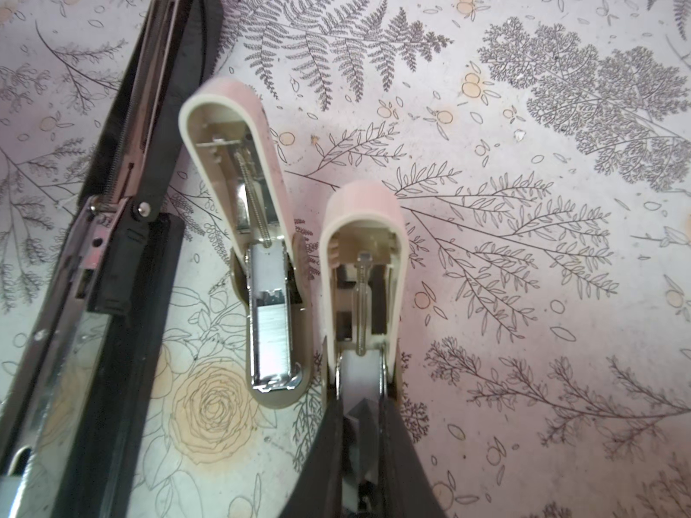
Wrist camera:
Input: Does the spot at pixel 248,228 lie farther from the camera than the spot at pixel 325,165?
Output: no
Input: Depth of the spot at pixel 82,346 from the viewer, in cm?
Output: approx. 11.3 centimeters
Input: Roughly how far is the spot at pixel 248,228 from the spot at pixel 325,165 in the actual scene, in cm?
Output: approx. 6.1 centimeters
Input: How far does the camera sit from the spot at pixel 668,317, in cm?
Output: approx. 12.5 centimeters
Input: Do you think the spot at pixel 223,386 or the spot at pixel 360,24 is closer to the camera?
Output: the spot at pixel 223,386
